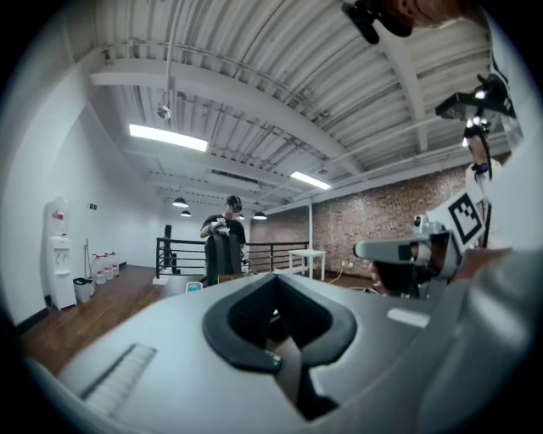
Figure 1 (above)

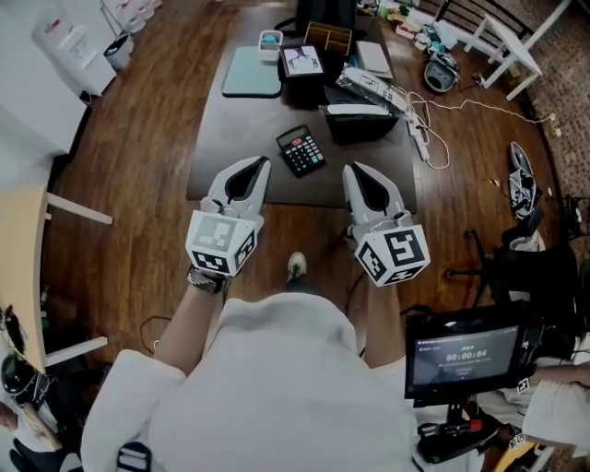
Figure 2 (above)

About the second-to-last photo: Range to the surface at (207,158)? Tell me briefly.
2.71 m, roughly.
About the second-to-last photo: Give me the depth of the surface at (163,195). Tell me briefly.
Maybe 4.57 m.
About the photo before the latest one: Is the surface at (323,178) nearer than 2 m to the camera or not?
No
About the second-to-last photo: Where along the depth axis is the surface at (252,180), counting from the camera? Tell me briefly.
Approximately 3.77 m.
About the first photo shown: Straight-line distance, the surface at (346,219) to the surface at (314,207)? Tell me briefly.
Just about 1.34 m.
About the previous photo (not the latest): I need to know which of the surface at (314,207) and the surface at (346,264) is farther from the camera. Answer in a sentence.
The surface at (314,207) is farther.
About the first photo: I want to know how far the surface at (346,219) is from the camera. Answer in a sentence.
The camera is 3.51 m from the surface at (346,219).
